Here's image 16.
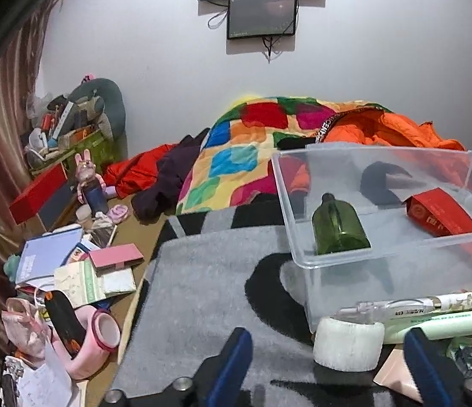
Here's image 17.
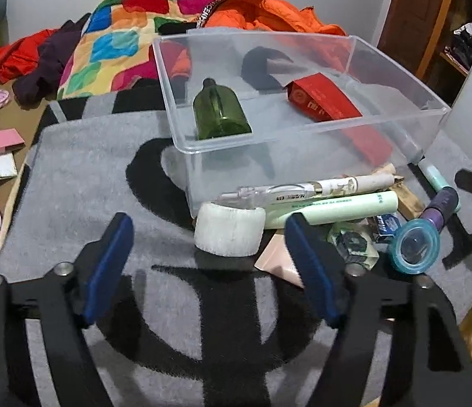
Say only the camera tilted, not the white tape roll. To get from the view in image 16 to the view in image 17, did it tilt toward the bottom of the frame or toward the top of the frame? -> Toward the bottom of the frame
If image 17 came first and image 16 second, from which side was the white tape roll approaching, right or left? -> Left
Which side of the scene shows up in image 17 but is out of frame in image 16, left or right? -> Right
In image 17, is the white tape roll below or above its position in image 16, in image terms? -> Above
